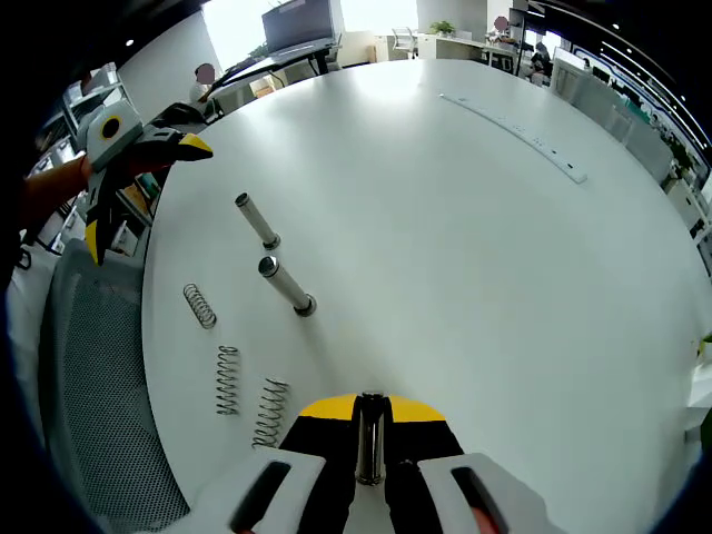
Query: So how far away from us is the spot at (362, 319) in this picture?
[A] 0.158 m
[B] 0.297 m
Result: A
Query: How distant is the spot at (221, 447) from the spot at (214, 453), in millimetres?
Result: 12 mm
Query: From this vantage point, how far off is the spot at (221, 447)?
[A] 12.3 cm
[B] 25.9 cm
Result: A
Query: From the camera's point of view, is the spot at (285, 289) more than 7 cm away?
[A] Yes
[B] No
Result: A
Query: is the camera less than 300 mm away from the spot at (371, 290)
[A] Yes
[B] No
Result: A
